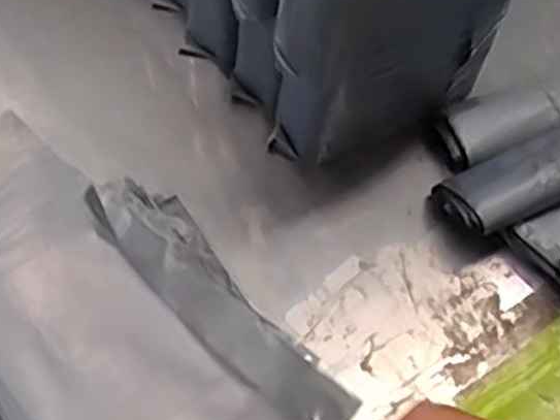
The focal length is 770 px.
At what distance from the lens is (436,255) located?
0.65 metres

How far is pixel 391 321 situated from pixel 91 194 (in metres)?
0.25

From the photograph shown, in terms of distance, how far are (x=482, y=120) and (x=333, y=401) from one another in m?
0.32

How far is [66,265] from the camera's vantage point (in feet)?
1.72

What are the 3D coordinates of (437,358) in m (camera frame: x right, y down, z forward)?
(0.122, 0.114, 0.601)

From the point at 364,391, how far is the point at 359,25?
0.27m

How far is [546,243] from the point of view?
0.63m

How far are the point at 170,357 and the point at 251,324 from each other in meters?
0.10

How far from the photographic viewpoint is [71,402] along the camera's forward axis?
47.4 centimetres

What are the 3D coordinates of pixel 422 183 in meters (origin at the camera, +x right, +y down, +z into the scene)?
(0.127, -0.024, 0.685)

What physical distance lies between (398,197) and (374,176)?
2.8 cm

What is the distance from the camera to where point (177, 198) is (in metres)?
0.65

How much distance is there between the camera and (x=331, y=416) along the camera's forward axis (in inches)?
20.84

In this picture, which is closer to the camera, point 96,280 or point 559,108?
point 96,280

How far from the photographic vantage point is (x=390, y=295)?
2.062ft

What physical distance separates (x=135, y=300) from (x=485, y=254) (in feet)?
0.99

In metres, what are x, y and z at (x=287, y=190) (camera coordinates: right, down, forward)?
(0.006, -0.018, 0.669)

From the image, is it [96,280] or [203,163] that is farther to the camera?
[203,163]

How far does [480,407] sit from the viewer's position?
1.919ft

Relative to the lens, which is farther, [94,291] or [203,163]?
[203,163]

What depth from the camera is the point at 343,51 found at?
582mm
